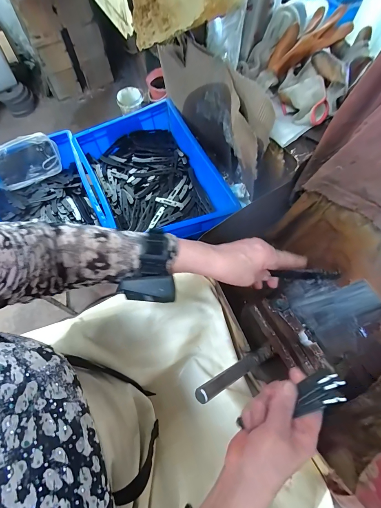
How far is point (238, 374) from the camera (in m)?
0.362
